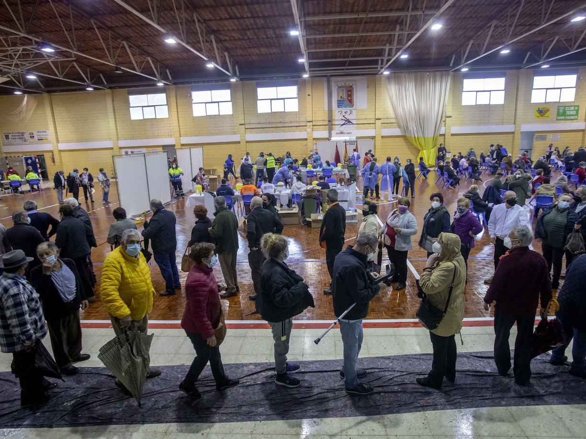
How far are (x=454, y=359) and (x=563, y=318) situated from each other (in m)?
1.12

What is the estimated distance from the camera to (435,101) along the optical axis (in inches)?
836

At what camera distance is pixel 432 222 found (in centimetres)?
519

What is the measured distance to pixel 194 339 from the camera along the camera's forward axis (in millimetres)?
3167

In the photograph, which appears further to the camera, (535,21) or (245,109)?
(245,109)

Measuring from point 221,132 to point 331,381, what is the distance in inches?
840

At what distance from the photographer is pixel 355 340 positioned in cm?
315

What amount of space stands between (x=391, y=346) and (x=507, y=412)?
1309mm

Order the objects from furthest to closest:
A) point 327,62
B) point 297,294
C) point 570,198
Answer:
point 327,62 → point 570,198 → point 297,294

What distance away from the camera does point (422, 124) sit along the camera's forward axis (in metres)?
21.5

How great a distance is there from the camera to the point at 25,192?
19.9 meters

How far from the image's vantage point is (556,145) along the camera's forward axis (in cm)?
2135

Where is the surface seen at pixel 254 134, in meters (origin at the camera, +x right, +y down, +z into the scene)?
(-2.38, -5.33, 22.81)

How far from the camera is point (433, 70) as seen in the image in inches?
811

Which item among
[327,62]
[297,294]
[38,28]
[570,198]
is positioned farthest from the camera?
[327,62]

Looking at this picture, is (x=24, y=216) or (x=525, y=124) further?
(x=525, y=124)

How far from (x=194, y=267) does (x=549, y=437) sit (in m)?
3.18

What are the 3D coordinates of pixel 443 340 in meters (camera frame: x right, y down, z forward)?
(1.33, 1.07, 3.15)

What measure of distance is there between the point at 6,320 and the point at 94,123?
80.0ft

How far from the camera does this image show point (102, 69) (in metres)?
20.6

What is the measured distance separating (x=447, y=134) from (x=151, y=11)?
17.7 meters

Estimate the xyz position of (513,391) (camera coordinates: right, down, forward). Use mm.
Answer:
(2036, 1585, 3266)

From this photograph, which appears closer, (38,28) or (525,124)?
(38,28)
